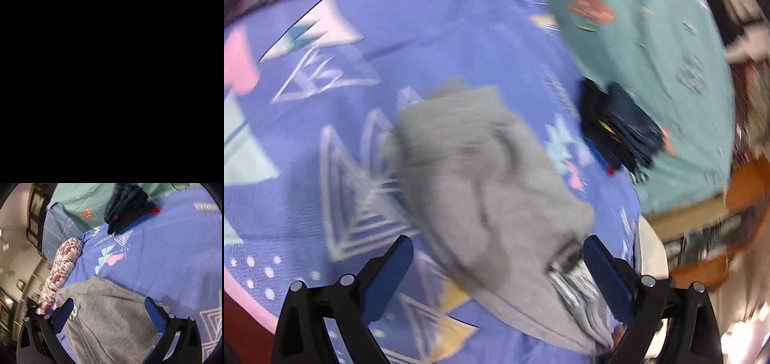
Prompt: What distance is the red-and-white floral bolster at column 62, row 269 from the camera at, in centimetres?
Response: About 64 centimeters.

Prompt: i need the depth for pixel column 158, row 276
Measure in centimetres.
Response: About 16 centimeters from the camera.

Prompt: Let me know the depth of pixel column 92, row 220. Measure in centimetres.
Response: It's roughly 65 centimeters from the lens.

